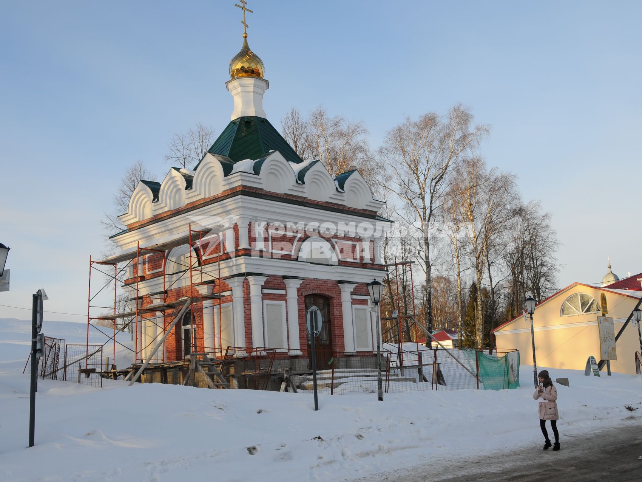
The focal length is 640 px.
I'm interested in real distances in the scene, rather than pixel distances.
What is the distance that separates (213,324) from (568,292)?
871 inches

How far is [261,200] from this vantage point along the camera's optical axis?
62.6 ft

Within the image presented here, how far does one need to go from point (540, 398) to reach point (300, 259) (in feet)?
29.3

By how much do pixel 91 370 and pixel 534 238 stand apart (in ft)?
108

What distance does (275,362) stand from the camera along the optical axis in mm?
18347

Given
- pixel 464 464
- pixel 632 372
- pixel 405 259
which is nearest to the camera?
pixel 464 464

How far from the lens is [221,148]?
73.9 feet

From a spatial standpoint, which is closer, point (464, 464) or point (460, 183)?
point (464, 464)

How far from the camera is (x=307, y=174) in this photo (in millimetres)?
20601

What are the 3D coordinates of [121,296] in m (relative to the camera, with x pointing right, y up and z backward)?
(-10.83, -3.03, -35.05)

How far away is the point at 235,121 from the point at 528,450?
15979mm

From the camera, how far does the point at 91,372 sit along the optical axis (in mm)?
19435

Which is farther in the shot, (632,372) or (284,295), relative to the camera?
(632,372)

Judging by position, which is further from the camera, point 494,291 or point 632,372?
point 494,291

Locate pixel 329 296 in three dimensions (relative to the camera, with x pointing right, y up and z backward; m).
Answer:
(0.27, -1.80, -20.73)

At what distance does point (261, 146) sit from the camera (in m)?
21.5

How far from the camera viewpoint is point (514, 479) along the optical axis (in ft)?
27.8

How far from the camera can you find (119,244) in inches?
878

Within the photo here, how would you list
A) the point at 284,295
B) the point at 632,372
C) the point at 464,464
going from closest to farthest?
the point at 464,464, the point at 284,295, the point at 632,372

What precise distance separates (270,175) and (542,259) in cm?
3057

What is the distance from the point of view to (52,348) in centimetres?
2019

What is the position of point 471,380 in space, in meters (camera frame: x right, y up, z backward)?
(4.63, -4.27, -19.74)

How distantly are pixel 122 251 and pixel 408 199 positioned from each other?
15779mm
